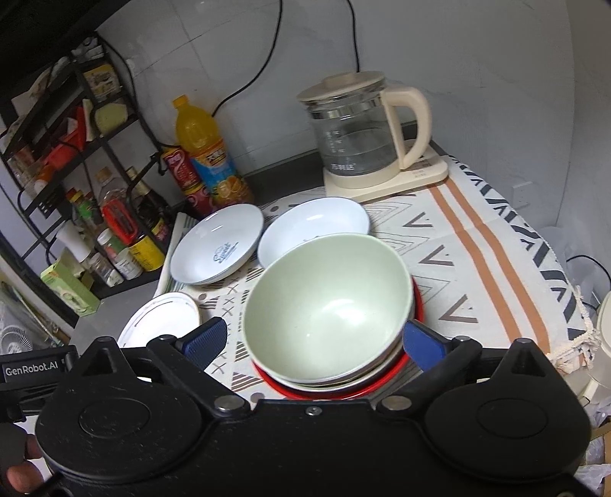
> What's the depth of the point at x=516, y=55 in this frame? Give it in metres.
0.435 m.
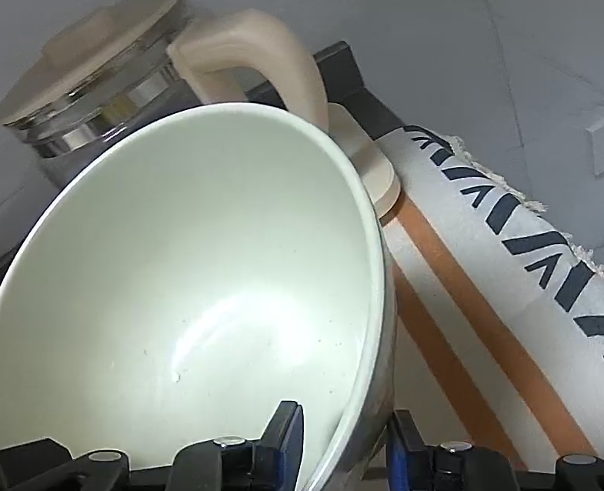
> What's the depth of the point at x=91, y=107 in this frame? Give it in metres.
0.311 m.
